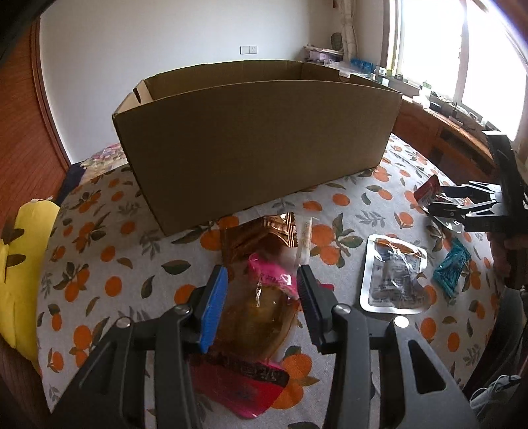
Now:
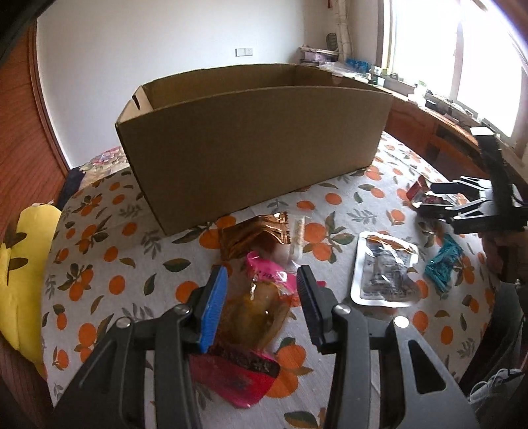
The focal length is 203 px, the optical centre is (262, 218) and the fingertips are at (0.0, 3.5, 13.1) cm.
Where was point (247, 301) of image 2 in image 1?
[252, 307]
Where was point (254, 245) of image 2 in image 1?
[258, 247]
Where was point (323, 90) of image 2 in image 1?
[330, 85]
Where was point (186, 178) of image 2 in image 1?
[187, 174]
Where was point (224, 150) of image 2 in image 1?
[227, 145]
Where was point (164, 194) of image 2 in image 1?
[163, 191]
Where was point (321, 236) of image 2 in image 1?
[328, 239]
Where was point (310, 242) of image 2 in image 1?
[317, 244]
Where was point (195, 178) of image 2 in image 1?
[196, 174]
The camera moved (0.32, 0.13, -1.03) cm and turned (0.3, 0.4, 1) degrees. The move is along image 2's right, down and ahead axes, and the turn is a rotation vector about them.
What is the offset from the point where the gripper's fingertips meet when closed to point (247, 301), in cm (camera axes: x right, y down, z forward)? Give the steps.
Same point in image 1: (252, 307)
Lens distortion: small
Corrected for the turn = (252, 307) rotated by (-0.3, -0.4, -1) degrees = (252, 308)
Disparity in y = 308 - 301 = 7 px, too small to triangulate
Estimated depth: about 11.5 cm
Right of the camera: about -0.9 cm
Down from the camera: about 5.0 cm
From the fingertips = (right, down, depth) - fingertips = (-0.9, 5.0, 11.5) - (0.0, 3.5, 13.1) = (-0.9, 1.5, -1.6) cm
Would closing now pinch that exact spot? maybe
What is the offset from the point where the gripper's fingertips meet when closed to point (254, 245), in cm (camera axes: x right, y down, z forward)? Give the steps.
Same point in image 1: (258, 247)
Lens distortion: small
Corrected for the turn = (258, 247) rotated by (-0.3, -0.4, -1) degrees = (257, 248)
Disparity in x = 257 - 254 = 3 px, too small to triangulate
Estimated depth: about 16.6 cm
Right of the camera = (x - centre x) * depth / focal length = (254 - 262) * 16.6 / 203 = -0.7 cm
Down from the camera = (y - centre y) * depth / focal length = (245 - 218) * 16.6 / 203 = 2.2 cm
From the fingertips = (right, down, depth) - fingertips = (-0.7, 2.2, 16.6) - (0.0, 3.5, 13.1) = (-0.7, -1.3, 3.5) cm
Would closing now pinch that exact spot? no
